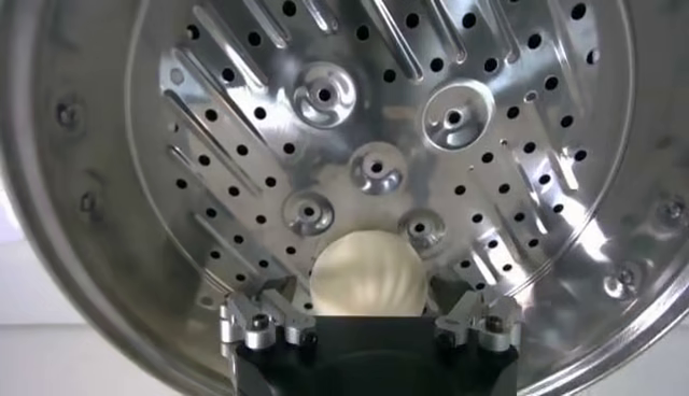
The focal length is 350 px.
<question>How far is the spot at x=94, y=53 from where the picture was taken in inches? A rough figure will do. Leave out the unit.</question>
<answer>6</answer>
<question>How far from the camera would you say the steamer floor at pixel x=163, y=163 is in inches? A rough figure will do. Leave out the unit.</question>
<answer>8</answer>
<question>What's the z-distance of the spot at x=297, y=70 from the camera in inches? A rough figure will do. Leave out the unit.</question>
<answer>7</answer>
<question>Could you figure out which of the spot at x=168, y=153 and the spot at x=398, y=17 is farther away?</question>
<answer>spot at x=168, y=153</answer>
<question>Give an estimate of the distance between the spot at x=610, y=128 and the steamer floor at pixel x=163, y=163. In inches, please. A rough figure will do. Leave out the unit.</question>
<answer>10</answer>
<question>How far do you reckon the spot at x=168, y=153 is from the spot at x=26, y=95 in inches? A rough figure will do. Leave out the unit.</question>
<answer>3</answer>
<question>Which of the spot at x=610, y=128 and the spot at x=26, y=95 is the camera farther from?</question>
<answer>spot at x=610, y=128</answer>
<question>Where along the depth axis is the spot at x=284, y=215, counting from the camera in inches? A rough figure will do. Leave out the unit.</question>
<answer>9</answer>
